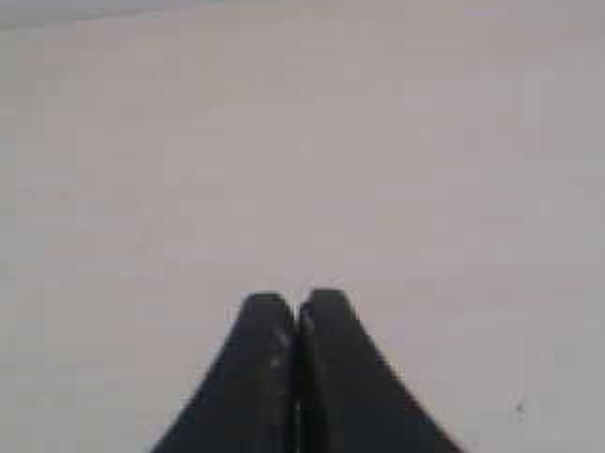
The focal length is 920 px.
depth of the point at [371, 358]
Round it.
10 cm
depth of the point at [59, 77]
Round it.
61 cm
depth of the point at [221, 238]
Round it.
47 cm
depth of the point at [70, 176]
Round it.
52 cm
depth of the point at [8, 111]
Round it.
58 cm
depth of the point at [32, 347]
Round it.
42 cm
